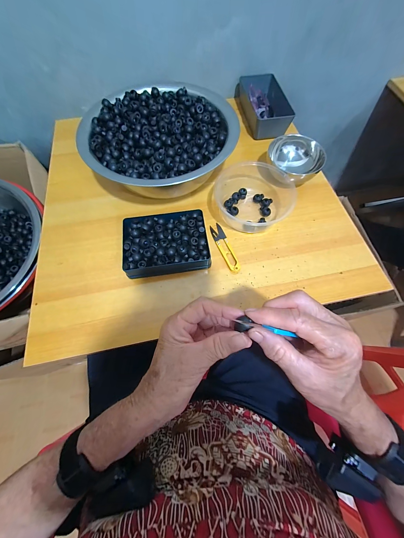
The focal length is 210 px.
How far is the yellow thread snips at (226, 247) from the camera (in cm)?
38.2
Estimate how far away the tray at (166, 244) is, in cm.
36.8
